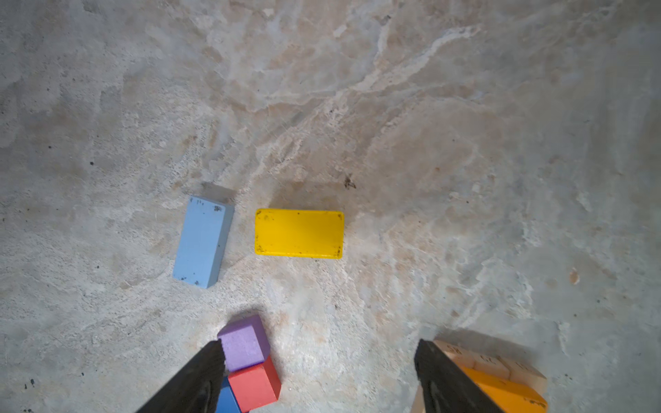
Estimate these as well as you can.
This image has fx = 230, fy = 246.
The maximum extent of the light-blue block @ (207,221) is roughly 60 mm.
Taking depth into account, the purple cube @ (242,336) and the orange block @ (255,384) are 37 mm apart.
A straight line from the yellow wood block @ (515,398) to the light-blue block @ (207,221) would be 236 mm long.
